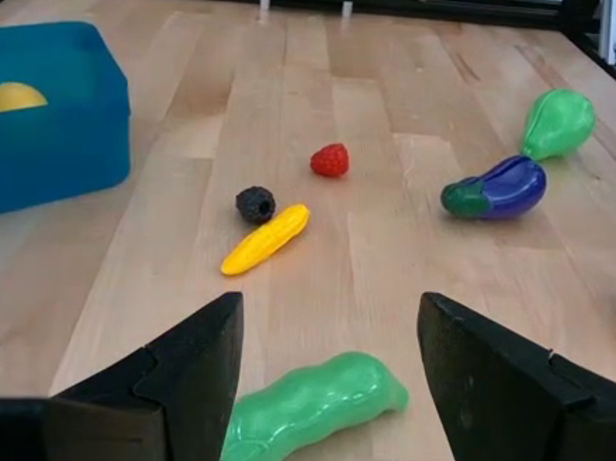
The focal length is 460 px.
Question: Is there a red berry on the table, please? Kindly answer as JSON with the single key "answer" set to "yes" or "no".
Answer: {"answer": "yes"}

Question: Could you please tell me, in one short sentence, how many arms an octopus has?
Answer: An octopus has eight arms.

Question: Report the depth value at point (332, 23).
Answer: 56.3 centimeters

Question: Along the viewing direction, how far away is the dark berry near (255, 204)?
Answer: 27.1 centimeters

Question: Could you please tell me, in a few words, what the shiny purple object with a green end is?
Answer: A toy eggplant

Question: Straight-line distance, point (21, 142) to the dark berry near (255, 204)?
Answer: 13.2 centimeters

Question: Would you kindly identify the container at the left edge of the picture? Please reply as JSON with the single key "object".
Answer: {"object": "blue bin"}

